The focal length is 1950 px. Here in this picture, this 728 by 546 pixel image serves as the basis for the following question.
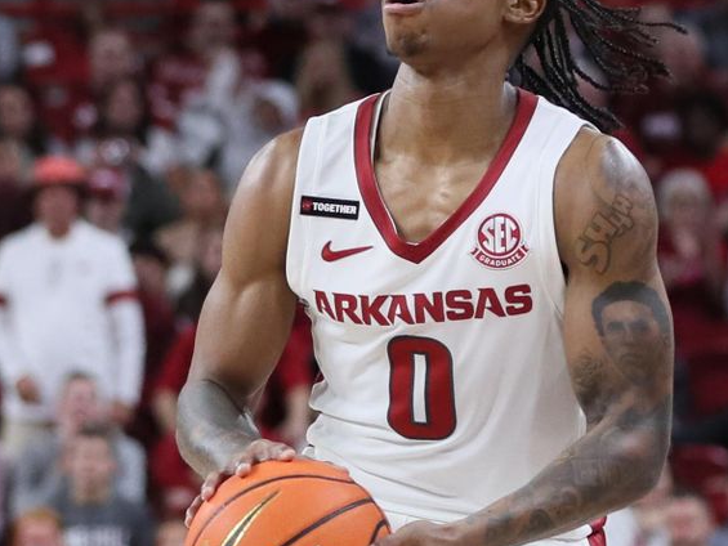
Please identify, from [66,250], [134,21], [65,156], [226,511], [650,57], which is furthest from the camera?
[134,21]

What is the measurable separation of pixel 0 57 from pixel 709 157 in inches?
185

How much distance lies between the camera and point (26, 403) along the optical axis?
10006mm

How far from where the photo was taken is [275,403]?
990cm

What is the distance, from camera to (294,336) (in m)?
9.89

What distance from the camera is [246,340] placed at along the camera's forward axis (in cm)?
437

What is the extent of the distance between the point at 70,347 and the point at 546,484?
21.4 feet

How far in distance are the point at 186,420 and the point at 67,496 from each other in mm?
5270

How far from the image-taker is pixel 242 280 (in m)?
4.38

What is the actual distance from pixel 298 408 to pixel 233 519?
5695 millimetres

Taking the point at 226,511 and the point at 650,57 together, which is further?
the point at 650,57

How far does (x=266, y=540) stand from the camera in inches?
148

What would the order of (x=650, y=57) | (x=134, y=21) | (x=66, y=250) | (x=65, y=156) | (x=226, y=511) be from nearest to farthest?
1. (x=226, y=511)
2. (x=650, y=57)
3. (x=66, y=250)
4. (x=65, y=156)
5. (x=134, y=21)

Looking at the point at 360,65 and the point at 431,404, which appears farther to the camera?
the point at 360,65

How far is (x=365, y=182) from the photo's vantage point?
4310mm

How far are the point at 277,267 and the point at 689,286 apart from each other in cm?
717

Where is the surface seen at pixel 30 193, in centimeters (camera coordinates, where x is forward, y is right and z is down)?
(1099, -187, -44)

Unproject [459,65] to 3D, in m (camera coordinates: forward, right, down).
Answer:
(4.33, 0.21, -0.46)

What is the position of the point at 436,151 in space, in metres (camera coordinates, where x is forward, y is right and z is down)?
(4.35, 0.16, -0.27)

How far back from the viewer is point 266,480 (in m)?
3.86

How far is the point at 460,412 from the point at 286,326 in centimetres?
48

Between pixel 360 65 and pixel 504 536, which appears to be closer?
pixel 504 536

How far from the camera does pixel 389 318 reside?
420 centimetres
